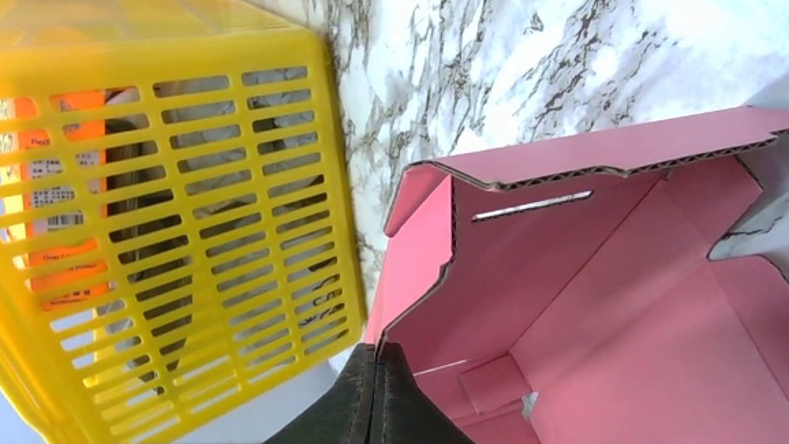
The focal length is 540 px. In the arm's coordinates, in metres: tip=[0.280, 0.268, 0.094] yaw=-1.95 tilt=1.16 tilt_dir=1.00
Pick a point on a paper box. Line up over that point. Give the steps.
Paper box: at (550, 271)
Where the gripper would land: (594, 285)
Error right in the picture ~ -0.006 m
Error up in the picture ~ 0.006 m
Picture right, in the arm's axes = (cos(yaw), sin(yaw)) = (cos(-1.95), sin(-1.95)) = (-0.370, -0.929)
Picture up, in the arm's axes = (-sin(yaw), cos(yaw)) = (0.929, -0.370)
Move = error right * picture right + error up * picture up = -0.006 * (-0.370, -0.929) + 0.006 * (0.929, -0.370) = (0.008, 0.003) m
Goal = tip + move = (0.280, 0.268) + (0.008, 0.003) = (0.288, 0.271) m
Distance to move = sqrt(0.008**2 + 0.003**2) = 0.009 m
Lined up before moving (within 0.02 m)? 0.009 < 0.02, so yes
